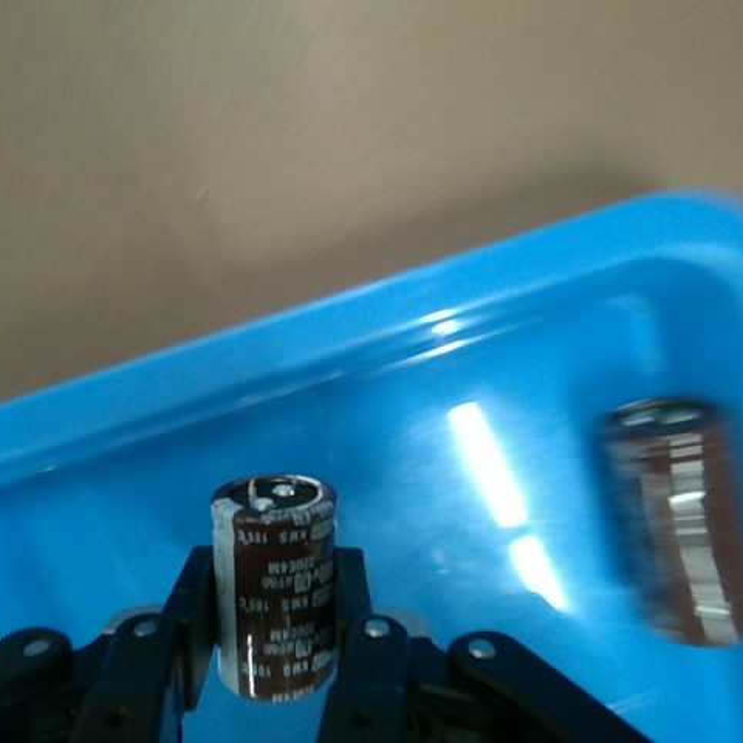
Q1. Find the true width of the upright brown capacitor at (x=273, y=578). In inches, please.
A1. 1.1

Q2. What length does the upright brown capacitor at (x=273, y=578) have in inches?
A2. 2.0

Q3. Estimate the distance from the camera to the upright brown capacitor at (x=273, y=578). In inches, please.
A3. 5.2

